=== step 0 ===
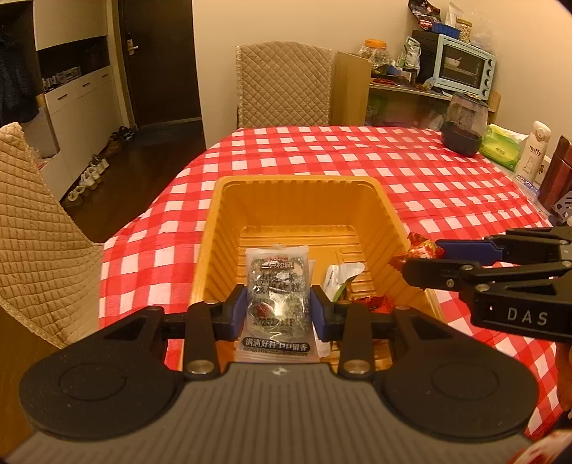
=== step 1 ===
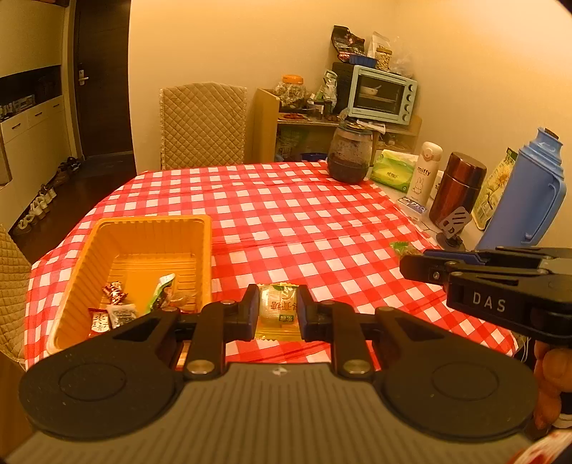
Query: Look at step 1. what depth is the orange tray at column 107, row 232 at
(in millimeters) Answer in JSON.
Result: {"result_mm": 400}
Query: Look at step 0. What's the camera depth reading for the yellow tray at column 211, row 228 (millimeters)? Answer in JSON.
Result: {"result_mm": 266}
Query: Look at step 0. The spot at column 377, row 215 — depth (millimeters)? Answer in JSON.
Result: {"result_mm": 312}
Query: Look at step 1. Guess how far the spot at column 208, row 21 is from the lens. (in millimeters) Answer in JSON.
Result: {"result_mm": 1084}
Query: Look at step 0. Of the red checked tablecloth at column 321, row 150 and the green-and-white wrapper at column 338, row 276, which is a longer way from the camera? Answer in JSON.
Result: {"result": "red checked tablecloth"}
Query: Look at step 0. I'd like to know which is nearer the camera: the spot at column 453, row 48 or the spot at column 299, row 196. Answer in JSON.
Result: {"result": "spot at column 299, row 196"}
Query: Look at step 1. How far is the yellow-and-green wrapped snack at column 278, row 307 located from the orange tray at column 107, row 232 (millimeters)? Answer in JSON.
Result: {"result_mm": 403}
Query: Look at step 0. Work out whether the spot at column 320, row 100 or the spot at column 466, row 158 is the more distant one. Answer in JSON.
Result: {"result": "spot at column 320, row 100"}
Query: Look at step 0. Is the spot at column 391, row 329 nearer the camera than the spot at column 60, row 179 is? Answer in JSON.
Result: {"result": true}
